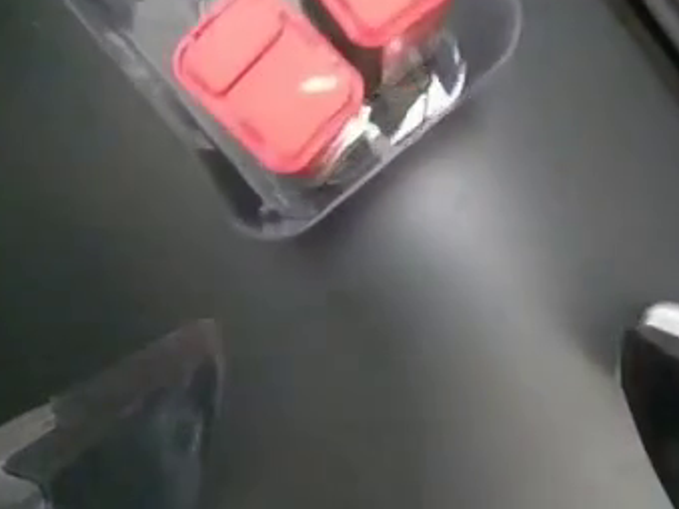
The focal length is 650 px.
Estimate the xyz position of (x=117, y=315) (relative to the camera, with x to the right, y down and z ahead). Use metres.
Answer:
(-0.115, 0.032, 0.344)

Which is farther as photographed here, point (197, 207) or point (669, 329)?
point (197, 207)

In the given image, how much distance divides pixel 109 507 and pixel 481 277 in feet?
0.892

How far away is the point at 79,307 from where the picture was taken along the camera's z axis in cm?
34.6

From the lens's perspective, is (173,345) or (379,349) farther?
(379,349)

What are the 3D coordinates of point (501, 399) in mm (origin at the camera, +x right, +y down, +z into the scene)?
(81, 72, 323)

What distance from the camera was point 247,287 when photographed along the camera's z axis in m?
0.337

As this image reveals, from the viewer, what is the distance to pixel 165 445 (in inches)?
3.43

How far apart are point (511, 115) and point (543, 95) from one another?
0.063 feet

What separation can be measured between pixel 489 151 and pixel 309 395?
0.155 m

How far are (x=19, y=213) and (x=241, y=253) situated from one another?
0.123 meters

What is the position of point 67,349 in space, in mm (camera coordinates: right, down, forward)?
(-142, 50, 346)

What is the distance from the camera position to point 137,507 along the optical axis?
8.0 centimetres

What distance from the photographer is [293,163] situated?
24.7cm

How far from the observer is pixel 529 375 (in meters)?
0.322

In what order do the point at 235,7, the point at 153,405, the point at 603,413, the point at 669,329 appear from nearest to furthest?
the point at 153,405 < the point at 235,7 < the point at 669,329 < the point at 603,413

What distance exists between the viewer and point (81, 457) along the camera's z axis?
2.64 inches

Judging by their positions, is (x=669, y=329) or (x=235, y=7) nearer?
(x=235, y=7)

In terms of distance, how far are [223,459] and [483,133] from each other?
213mm

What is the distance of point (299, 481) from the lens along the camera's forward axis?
1.086 feet

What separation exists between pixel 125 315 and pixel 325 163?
0.485 feet

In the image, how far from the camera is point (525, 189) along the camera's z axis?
326 millimetres

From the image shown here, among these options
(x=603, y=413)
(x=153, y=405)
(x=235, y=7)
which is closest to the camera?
(x=153, y=405)
